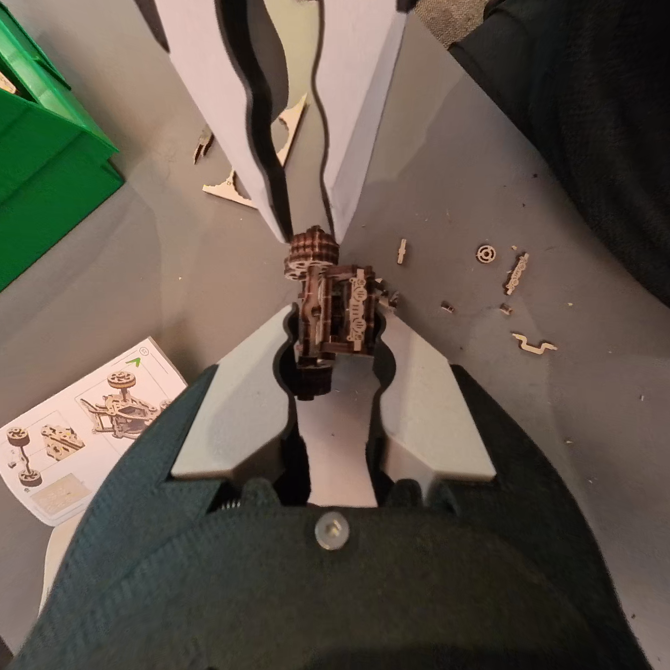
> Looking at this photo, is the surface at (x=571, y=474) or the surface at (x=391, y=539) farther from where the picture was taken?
surface at (x=571, y=474)
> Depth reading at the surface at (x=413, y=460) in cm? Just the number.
6.5
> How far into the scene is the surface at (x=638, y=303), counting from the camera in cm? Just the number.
20.3
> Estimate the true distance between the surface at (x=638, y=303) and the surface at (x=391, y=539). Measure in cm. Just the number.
26.8
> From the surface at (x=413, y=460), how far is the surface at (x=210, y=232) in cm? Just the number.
22.4
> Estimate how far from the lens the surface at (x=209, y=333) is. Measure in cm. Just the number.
22.2
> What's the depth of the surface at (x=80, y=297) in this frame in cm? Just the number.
22.7
